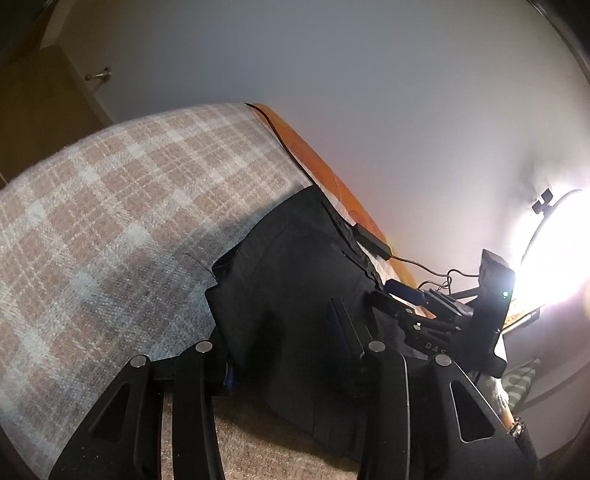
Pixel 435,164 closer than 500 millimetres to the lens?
yep
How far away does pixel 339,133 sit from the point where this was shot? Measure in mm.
314 millimetres or so.
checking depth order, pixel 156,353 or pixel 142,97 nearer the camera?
Pixel 156,353 is nearer the lens.
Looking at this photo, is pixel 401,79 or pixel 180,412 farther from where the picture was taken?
Farther: pixel 401,79
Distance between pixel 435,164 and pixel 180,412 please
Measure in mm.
approx 391 millimetres
